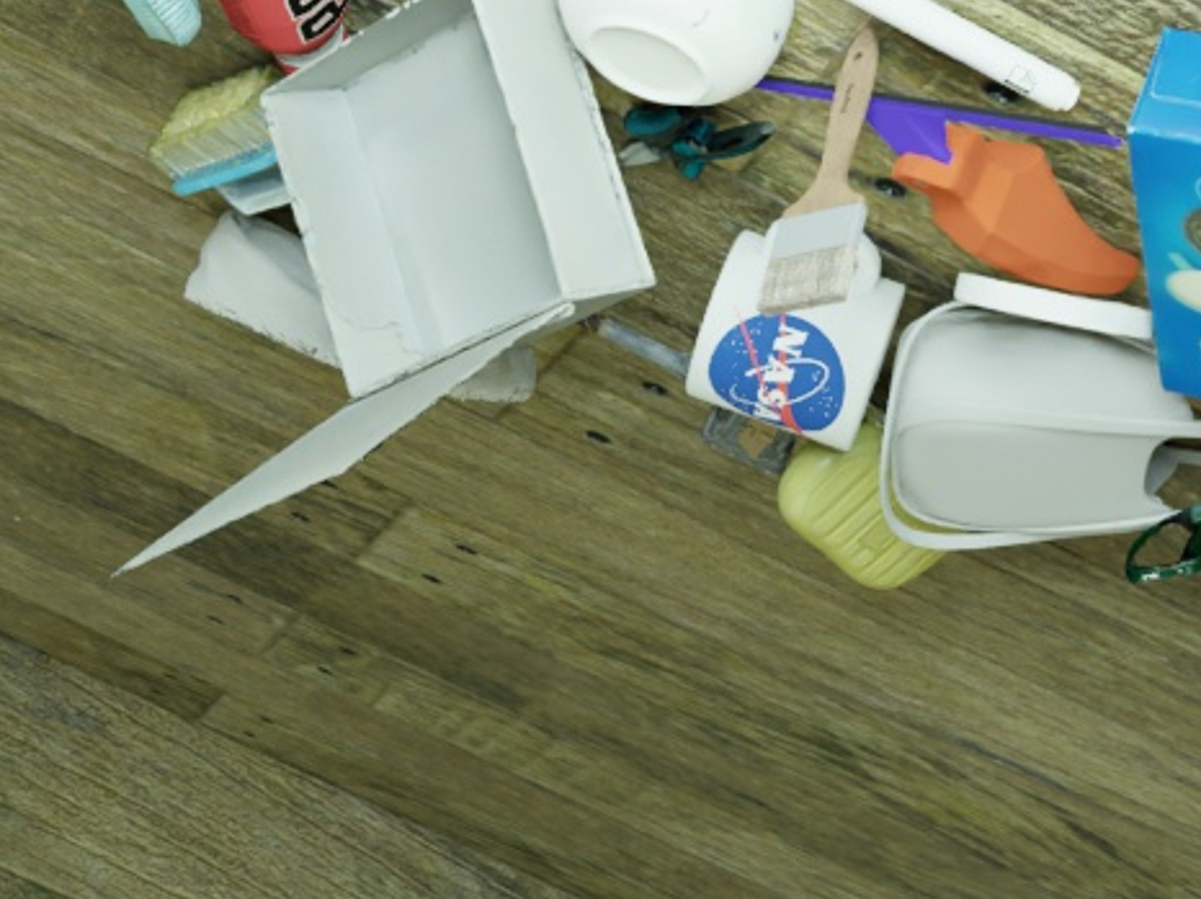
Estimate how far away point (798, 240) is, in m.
1.001
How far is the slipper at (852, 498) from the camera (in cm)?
137.3
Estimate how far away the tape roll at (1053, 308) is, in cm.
109.9
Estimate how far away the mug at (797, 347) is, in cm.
122.8
